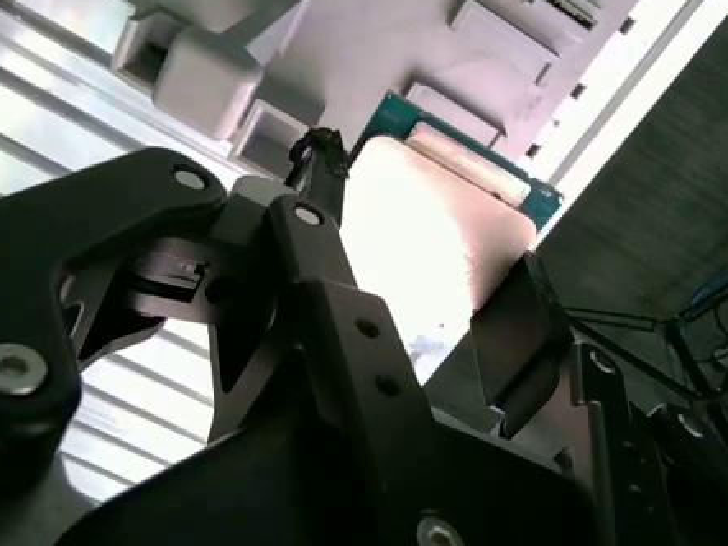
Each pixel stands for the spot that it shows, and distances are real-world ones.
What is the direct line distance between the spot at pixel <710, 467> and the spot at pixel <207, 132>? Approximately 18.0 cm.
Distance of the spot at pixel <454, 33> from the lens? Approximately 33.1 cm.
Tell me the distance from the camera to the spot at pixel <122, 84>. Approximately 36.7 cm.
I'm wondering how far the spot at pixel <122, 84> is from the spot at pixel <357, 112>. Approximately 13.4 cm.
